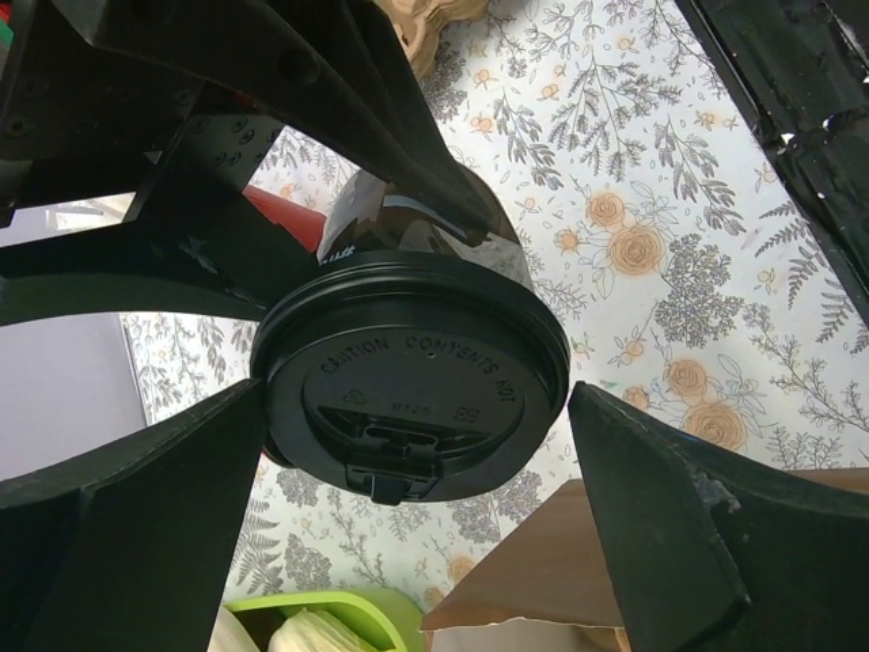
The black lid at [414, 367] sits 12.9 centimeters from the camera.
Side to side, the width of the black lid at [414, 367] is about 7.6 centimeters.
